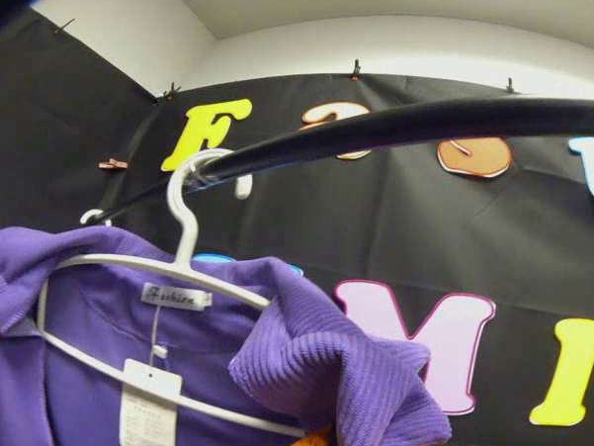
[request] What's the range from the camera to the white paper tag seen at [148, 409]? Answer in a sentence.
[reply] The depth at the white paper tag seen at [148, 409] is 6.6 inches.
[request] Range to the surface at [492, 203]? Answer in a sentence.
[reply] Measured from the camera, the surface at [492, 203] is 24.7 inches away.
[request] What's the range from the camera to the surface at [593, 238]? Answer in a sentence.
[reply] As far as I can tell, the surface at [593, 238] is 19.7 inches from the camera.
[request] camera to the surface at [190, 182] distance pls
Answer in a sentence.
[reply] Along the camera's viewing axis, the surface at [190, 182] is 8.4 inches out.
[request] What's the z-distance of the surface at [127, 186] from the camera? Answer in a sentence.
[reply] The surface at [127, 186] is at a depth of 38.9 inches.
